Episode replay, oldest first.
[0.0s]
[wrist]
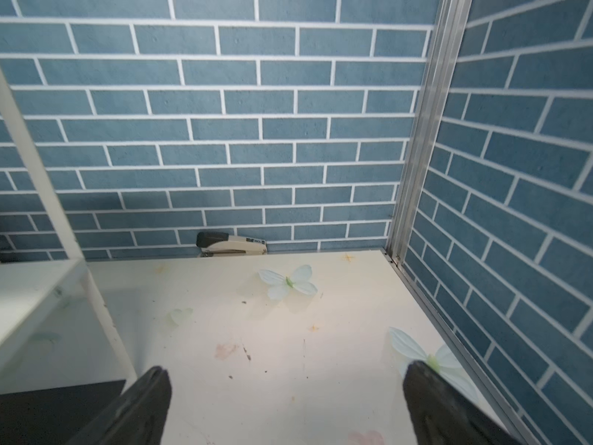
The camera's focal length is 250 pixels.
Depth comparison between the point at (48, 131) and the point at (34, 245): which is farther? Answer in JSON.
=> {"estimate": "point at (34, 245)"}
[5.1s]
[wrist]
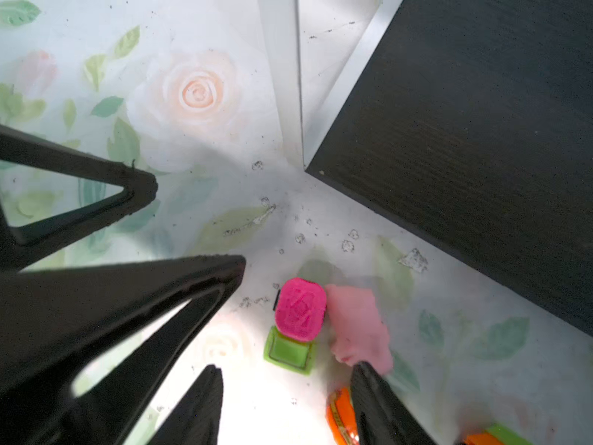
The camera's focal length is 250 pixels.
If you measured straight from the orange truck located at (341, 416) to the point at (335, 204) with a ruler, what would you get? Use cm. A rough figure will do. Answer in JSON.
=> {"estimate_cm": 12}
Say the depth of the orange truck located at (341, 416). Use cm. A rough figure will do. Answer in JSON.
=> {"estimate_cm": 14}
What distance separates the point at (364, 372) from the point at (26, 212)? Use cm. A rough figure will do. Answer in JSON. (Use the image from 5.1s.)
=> {"estimate_cm": 25}
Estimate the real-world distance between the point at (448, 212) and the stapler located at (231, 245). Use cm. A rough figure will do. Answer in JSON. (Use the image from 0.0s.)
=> {"estimate_cm": 41}
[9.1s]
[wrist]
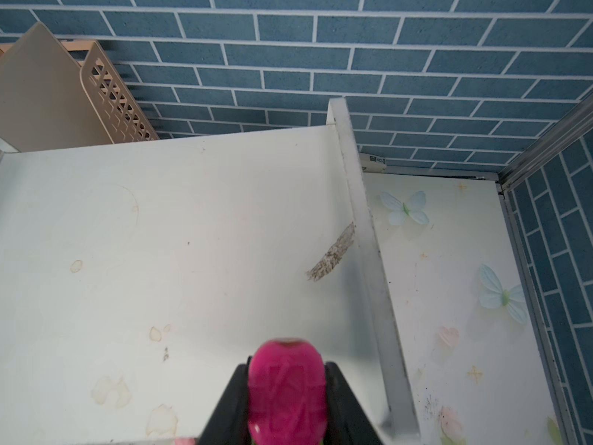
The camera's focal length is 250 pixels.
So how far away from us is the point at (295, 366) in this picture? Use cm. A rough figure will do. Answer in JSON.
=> {"estimate_cm": 8}
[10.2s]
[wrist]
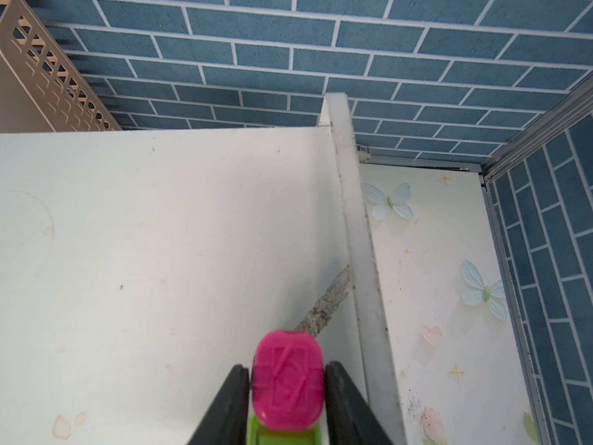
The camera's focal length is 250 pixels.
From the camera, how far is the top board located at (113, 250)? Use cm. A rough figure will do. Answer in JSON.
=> {"estimate_cm": 13}
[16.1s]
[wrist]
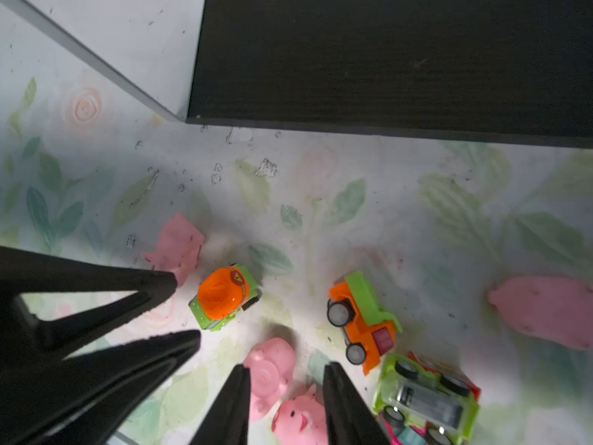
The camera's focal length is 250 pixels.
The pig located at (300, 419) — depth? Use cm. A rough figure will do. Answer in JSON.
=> {"estimate_cm": 14}
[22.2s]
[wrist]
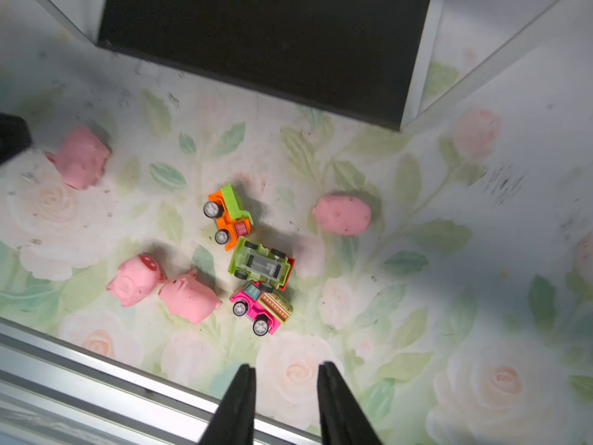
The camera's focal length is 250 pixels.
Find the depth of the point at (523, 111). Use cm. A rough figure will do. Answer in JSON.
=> {"estimate_cm": 26}
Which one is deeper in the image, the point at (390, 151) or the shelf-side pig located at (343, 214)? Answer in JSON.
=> {"estimate": "point at (390, 151)"}
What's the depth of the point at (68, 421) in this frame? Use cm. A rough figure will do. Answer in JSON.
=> {"estimate_cm": 21}
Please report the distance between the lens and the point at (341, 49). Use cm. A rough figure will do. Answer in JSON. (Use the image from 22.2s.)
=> {"estimate_cm": 23}
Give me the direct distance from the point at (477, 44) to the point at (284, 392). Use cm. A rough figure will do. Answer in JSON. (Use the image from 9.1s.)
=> {"estimate_cm": 52}
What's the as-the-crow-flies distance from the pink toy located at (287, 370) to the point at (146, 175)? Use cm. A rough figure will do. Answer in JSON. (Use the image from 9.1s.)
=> {"estimate_cm": 19}
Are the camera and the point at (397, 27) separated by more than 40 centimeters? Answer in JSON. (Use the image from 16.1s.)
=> {"estimate": false}
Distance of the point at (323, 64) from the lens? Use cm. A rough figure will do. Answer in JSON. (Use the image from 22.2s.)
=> {"estimate_cm": 23}
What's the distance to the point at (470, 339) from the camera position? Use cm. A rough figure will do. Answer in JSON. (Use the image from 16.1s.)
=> {"estimate_cm": 15}
